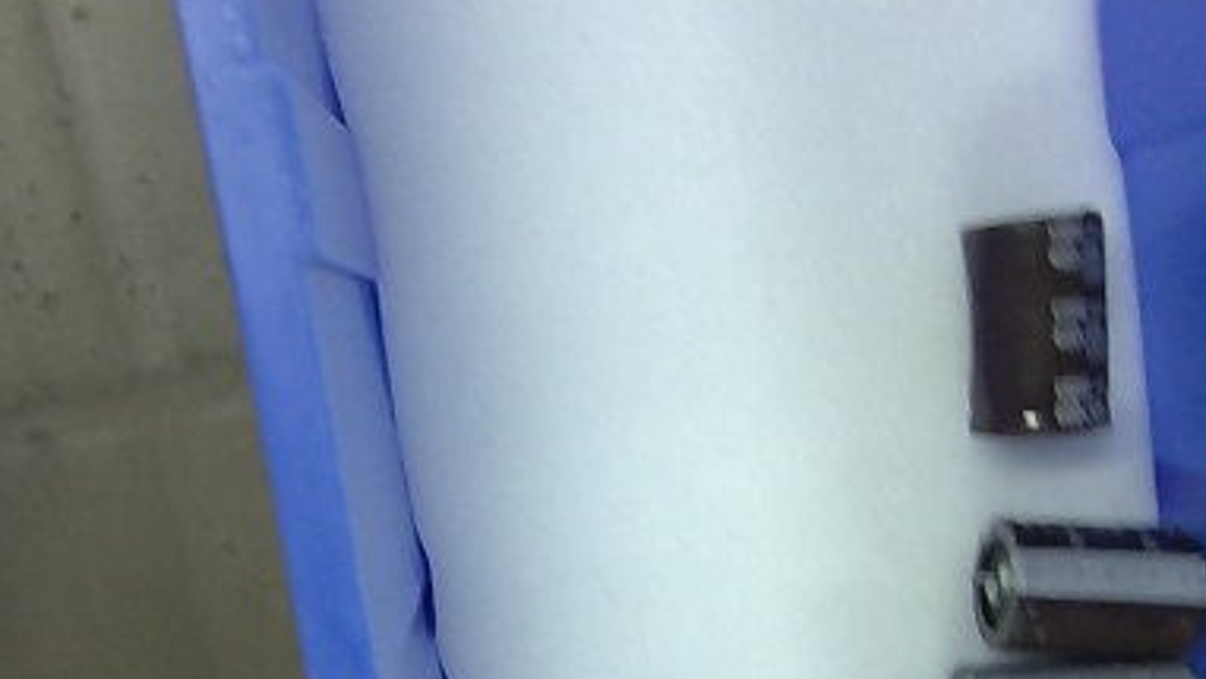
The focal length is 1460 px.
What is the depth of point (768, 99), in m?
0.332
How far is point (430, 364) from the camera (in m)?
0.340
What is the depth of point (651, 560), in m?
0.349
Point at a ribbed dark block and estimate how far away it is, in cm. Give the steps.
Location: (1037, 326)
Edges: (1033, 220), (1042, 435)
Apparent span = √((1042 − 1033)² + (435 − 220)²) = 215 px
True span ≈ 4.6 cm
Distance from the camera = focal length × true span / apparent span = 1460 × 4.6 / 215 = 31.2 cm
